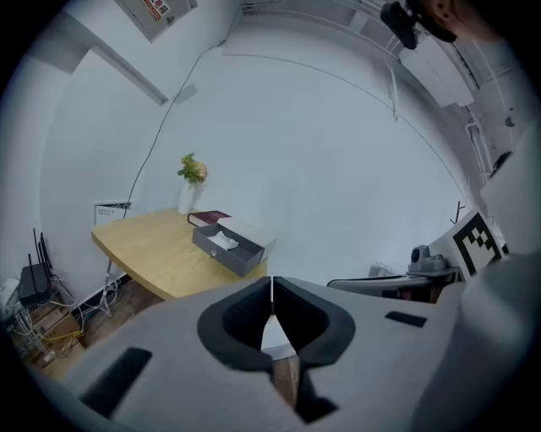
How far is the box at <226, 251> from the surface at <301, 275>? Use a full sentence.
The distance from the box at <226, 251> to the surface at <301, 275> is 647 mm.
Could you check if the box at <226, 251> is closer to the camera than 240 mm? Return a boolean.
False
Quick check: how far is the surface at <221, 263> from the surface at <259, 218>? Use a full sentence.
The distance from the surface at <221, 263> to the surface at <259, 218> is 433 mm.
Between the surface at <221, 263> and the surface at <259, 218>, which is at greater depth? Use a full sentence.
Comparing how far the surface at <221, 263> and the surface at <259, 218> are from the camera, the farther is the surface at <259, 218>.
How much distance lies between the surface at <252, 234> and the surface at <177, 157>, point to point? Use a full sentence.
The surface at <177, 157> lies at a distance from the surface at <252, 234> of about 798 mm.
